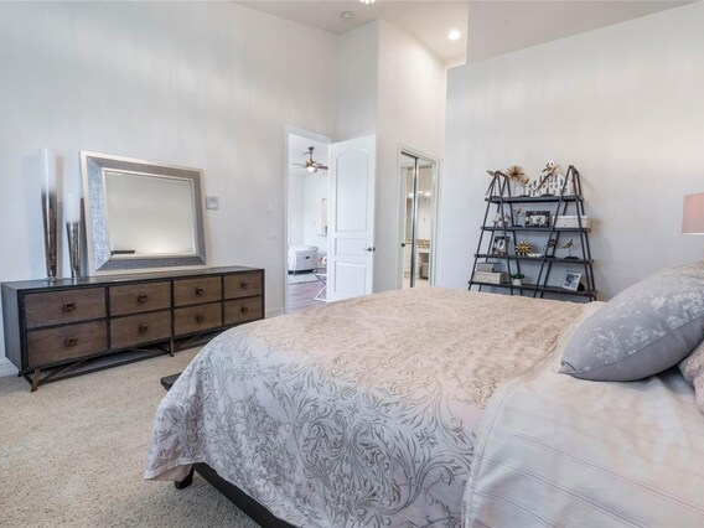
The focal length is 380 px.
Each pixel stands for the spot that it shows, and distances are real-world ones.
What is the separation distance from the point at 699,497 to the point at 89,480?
6.60 ft

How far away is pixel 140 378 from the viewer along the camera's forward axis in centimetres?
266

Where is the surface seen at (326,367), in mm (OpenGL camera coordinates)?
(-70, -291, -1058)

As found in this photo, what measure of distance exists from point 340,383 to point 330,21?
4675mm

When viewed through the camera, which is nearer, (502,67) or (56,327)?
(56,327)

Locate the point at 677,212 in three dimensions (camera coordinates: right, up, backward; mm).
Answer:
(2544, 402, -2842)

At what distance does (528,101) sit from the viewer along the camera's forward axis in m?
3.55

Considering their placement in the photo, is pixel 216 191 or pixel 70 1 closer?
pixel 70 1

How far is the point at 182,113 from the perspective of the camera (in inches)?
140

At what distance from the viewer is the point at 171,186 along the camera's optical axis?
352cm

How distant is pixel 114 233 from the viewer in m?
3.15

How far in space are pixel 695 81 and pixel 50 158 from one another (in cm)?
475

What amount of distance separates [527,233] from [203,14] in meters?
3.75

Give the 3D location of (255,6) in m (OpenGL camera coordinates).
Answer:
(-0.99, 2.68, -3.95)

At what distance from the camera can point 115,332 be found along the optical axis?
109 inches

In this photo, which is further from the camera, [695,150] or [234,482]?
[695,150]

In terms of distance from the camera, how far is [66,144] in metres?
2.93

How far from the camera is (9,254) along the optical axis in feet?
8.93

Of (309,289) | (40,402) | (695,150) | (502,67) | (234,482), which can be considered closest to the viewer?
(234,482)

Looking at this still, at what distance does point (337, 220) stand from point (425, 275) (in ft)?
14.7

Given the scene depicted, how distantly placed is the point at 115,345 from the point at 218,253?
4.46 ft

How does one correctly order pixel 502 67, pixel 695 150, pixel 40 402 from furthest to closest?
pixel 502 67 → pixel 695 150 → pixel 40 402

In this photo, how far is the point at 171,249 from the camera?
3.51 metres
